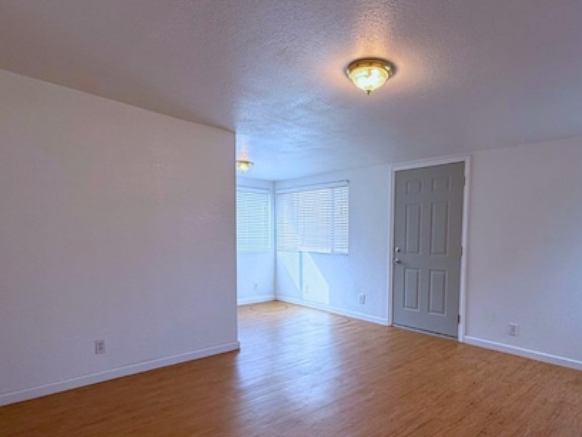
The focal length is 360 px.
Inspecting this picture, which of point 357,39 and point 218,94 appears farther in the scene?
point 218,94

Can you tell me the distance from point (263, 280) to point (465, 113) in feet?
15.2

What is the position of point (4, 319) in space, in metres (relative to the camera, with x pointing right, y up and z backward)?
(-2.00, -0.73, -2.57)

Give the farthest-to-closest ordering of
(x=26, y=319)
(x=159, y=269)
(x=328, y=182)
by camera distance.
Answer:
(x=328, y=182), (x=159, y=269), (x=26, y=319)

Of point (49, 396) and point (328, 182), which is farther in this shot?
point (328, 182)

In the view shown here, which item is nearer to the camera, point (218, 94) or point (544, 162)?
point (218, 94)

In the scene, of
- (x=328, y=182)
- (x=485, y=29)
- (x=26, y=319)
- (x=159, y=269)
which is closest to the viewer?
(x=485, y=29)

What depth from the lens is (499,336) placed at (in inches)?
146

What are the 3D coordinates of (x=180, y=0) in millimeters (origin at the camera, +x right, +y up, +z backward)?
(-480, 948, -1784)

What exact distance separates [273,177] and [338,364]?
3867 mm

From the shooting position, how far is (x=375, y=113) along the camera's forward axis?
10.0 ft

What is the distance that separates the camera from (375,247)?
5030mm

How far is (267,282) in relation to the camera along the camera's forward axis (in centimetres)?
668

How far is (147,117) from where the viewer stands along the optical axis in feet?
10.9

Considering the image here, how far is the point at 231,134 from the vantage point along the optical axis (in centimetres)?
384

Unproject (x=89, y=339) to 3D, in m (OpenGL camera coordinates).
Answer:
(-1.63, -1.01, -2.91)

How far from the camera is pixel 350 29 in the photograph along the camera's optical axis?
189 centimetres

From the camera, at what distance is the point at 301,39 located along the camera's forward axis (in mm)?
2008

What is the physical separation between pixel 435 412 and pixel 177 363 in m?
2.37

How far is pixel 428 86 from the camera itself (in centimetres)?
248

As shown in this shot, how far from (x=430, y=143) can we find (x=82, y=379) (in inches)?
156

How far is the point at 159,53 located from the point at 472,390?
3.27 metres

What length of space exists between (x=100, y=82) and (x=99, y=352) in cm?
208
